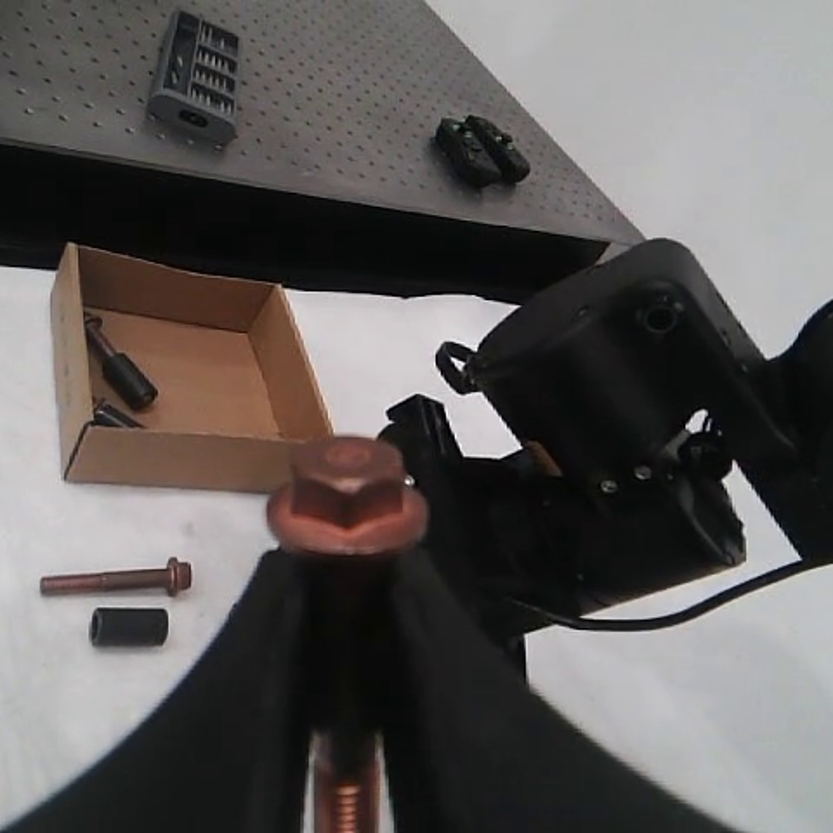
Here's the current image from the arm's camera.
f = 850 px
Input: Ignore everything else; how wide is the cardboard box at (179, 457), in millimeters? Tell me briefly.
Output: 156 mm
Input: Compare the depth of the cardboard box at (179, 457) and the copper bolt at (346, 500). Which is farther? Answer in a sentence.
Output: The farther one is the cardboard box.
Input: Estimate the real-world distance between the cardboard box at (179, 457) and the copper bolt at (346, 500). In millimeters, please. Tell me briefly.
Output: Best guess: 382 mm.
